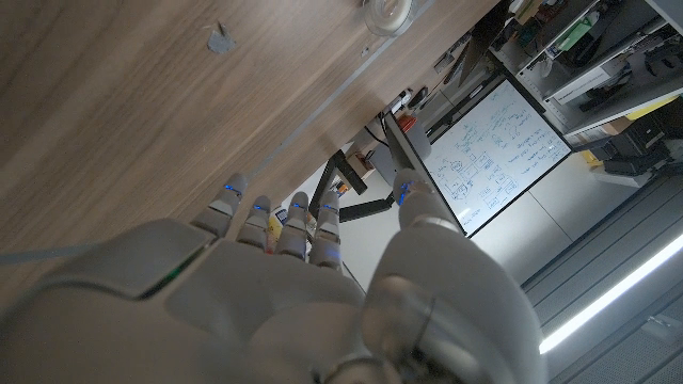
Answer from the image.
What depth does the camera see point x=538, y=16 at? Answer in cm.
About 168.4 cm
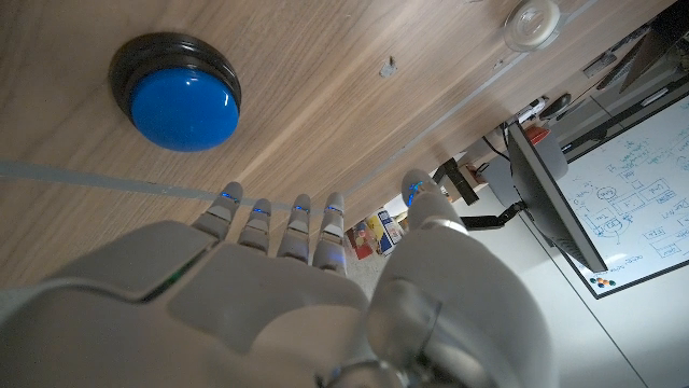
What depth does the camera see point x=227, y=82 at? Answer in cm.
About 18.9 cm
